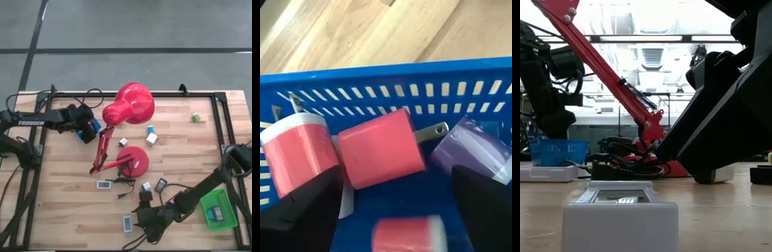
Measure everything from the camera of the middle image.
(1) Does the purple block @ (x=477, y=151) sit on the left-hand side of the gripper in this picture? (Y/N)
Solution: N.
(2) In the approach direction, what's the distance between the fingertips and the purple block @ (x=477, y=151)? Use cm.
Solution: 0.6 centimeters.
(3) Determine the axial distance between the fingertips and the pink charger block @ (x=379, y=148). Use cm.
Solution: 1.0 centimeters.
